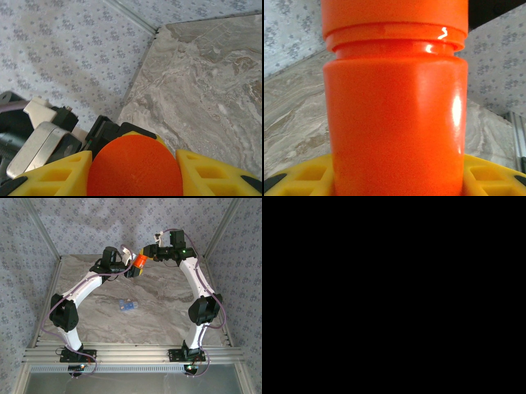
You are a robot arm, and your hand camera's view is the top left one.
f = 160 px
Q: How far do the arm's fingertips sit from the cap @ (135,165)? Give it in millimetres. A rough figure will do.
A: 10 mm
